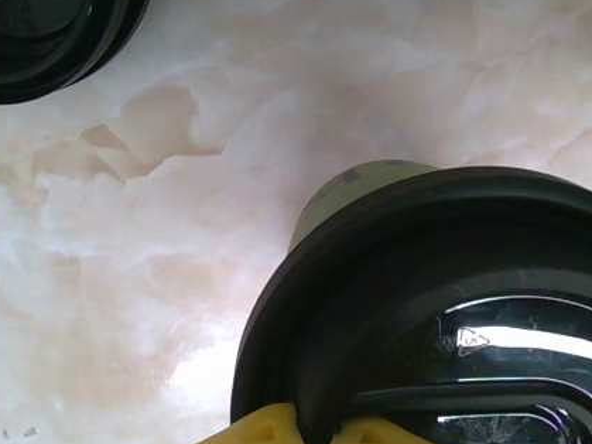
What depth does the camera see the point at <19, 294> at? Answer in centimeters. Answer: 20.3 cm.
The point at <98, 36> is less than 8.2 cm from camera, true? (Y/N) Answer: N
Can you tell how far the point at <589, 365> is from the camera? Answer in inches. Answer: 3.3 in from the camera.
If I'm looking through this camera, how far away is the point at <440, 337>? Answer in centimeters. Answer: 8.2 cm from the camera.
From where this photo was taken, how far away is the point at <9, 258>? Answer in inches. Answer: About 7.9 in from the camera.
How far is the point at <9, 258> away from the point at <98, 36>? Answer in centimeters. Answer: Around 9.7 cm, point to point.
